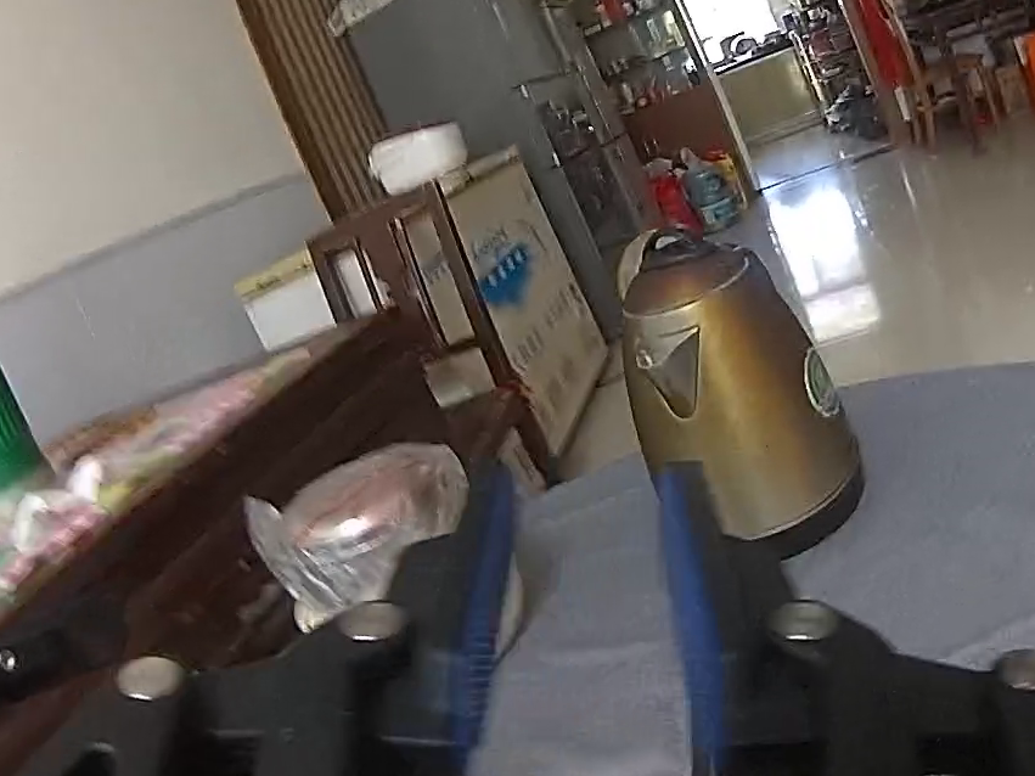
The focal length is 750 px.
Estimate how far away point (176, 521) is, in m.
0.58
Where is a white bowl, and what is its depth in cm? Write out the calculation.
Pixel: (421, 156)
Endpoints: (372, 173), (464, 143)
Apparent size = √((464 − 372)² + (173 − 143)²) = 97 px
Actual size ≈ 31.4 cm
Depth = focal length × actual size / apparent size = 750 × 31.4 / 97 = 242.8 cm
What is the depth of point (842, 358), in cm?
203.0
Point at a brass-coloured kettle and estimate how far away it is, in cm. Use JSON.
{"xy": [732, 387], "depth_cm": 46.7}
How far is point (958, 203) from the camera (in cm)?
273.6
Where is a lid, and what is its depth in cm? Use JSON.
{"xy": [685, 265], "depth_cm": 48.8}
